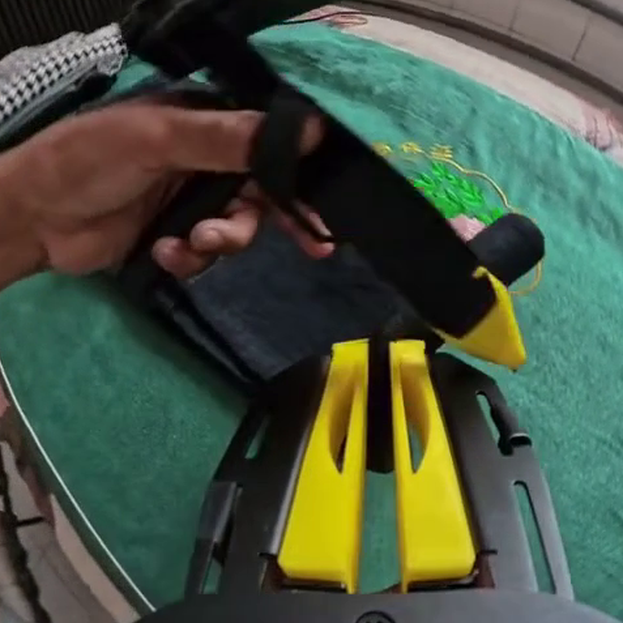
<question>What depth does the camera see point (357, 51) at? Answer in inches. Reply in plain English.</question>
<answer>The camera is separated from point (357, 51) by 31.1 in.</answer>
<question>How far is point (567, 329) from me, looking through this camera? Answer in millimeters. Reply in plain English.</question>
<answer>In this image, the depth of point (567, 329) is roughly 388 mm.</answer>
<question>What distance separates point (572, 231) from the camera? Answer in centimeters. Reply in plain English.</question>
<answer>Point (572, 231) is at a depth of 47.9 cm.</answer>
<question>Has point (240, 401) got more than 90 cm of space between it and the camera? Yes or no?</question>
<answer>no</answer>
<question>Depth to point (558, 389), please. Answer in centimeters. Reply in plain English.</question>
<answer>From where the picture was taken, point (558, 389) is about 35.1 cm away.</answer>
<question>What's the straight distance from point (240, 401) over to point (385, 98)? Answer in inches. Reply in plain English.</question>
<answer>The segment joining point (240, 401) and point (385, 98) has a length of 25.3 in.</answer>
